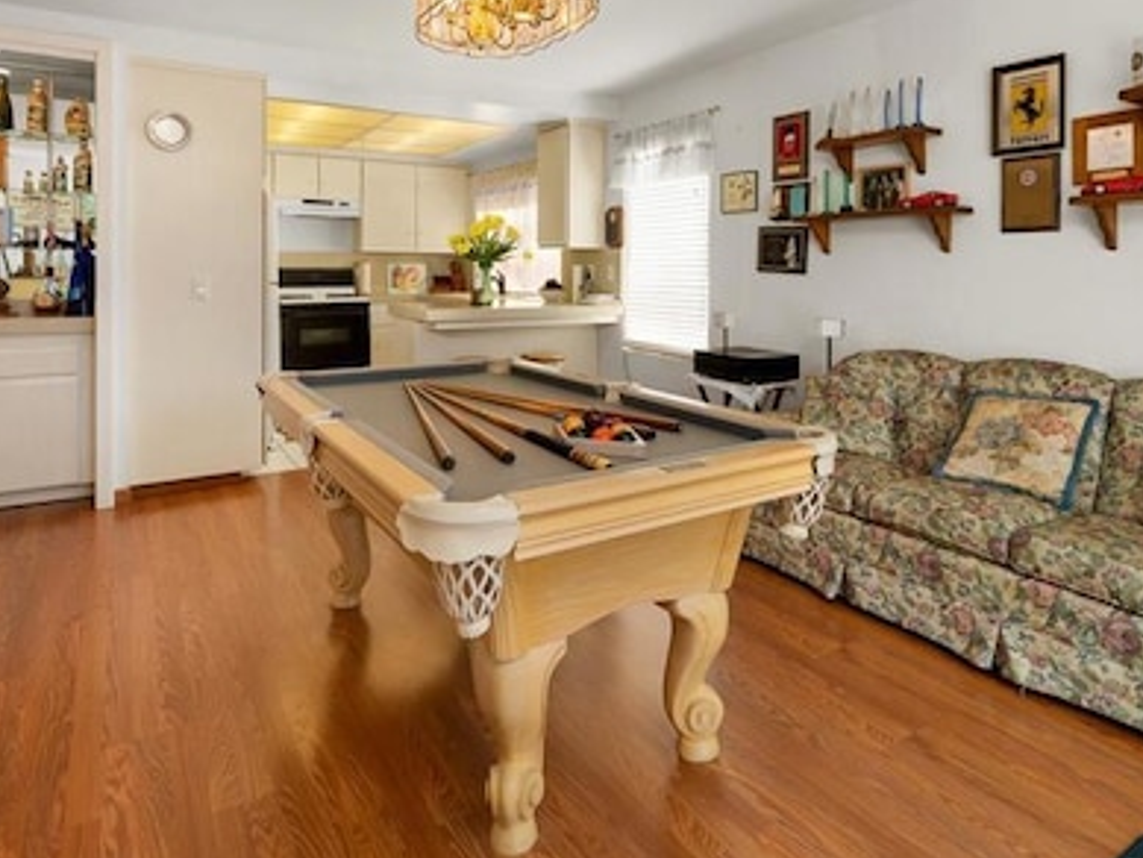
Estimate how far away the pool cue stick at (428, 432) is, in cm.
195.6
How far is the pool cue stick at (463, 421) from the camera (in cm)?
215.1
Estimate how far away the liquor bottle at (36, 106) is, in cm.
404.7
